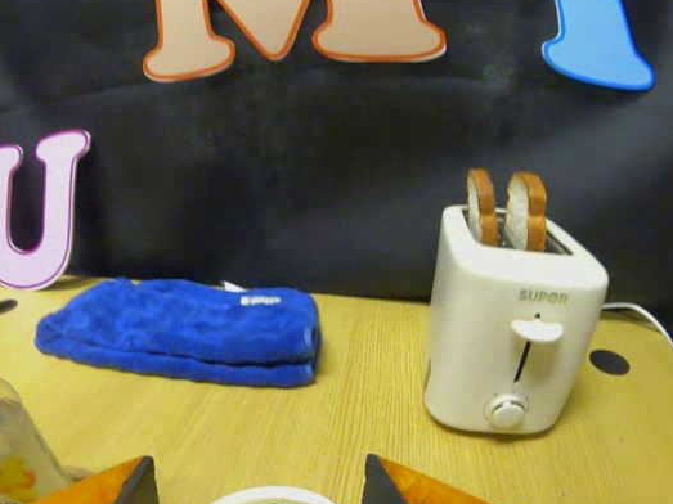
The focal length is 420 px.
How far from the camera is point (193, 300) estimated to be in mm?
507

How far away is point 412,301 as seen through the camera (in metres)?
0.576

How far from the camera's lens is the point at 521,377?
0.914ft

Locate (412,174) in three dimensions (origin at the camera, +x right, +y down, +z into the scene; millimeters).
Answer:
(99, -113, 515)

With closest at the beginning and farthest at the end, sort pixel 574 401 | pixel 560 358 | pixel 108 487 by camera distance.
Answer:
pixel 108 487 → pixel 560 358 → pixel 574 401

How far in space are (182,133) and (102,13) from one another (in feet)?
0.832

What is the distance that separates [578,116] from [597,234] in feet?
0.559

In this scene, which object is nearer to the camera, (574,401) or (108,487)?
(108,487)

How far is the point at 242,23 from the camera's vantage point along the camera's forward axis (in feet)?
1.464

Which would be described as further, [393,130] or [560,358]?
[393,130]

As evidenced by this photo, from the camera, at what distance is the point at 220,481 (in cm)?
25.7

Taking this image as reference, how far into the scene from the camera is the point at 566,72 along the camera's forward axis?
1.364 feet

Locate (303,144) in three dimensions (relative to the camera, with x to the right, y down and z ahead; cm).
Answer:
(-4.0, -16.0, 52.4)

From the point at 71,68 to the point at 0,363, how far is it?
493mm

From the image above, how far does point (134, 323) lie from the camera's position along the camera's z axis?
0.434 metres

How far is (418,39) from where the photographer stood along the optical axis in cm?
44.4

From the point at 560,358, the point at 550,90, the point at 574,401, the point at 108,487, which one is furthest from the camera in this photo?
the point at 550,90

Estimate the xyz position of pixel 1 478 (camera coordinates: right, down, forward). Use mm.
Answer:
(-173, 135, 132)

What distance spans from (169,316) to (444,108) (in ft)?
1.460

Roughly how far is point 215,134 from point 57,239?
0.311 metres

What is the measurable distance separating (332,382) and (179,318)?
0.205 m

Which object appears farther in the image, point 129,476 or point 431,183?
point 431,183

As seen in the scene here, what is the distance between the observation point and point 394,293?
0.572 metres
